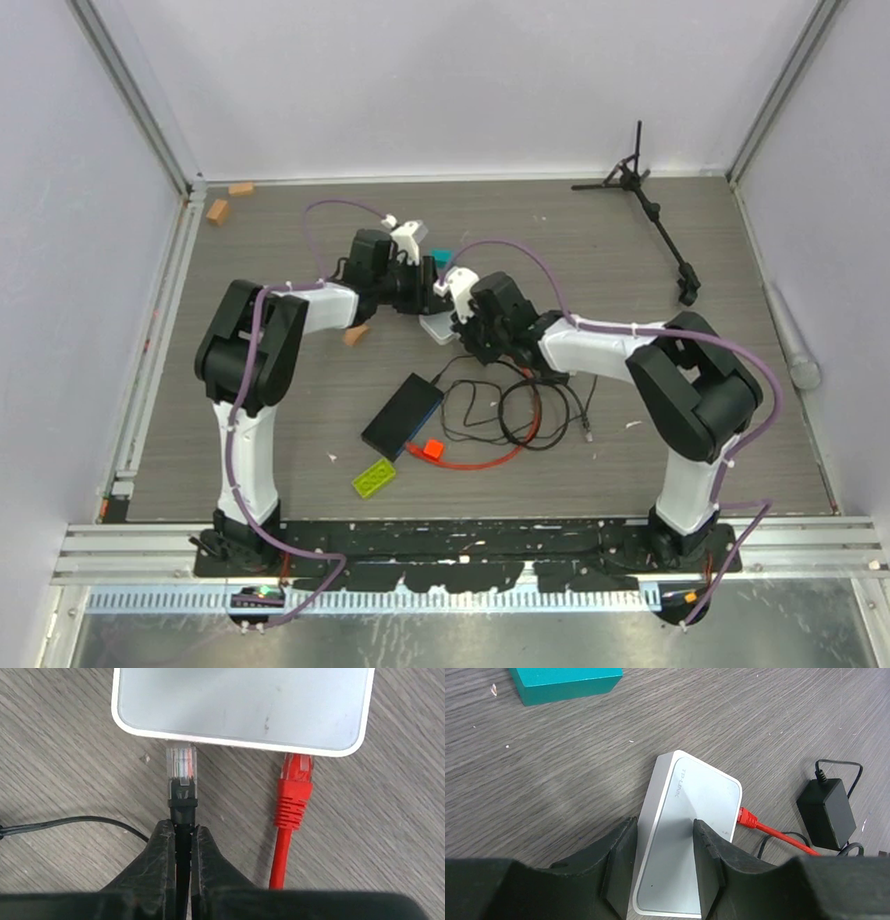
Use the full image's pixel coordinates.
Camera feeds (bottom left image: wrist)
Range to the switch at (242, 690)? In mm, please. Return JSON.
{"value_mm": 136}
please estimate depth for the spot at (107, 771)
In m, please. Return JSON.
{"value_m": 0.155}
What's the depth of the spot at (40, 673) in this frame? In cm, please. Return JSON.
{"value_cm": 14.5}
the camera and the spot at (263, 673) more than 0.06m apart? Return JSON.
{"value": true}
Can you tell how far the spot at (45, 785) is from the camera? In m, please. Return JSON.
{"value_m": 0.151}
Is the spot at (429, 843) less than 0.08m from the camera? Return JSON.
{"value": false}
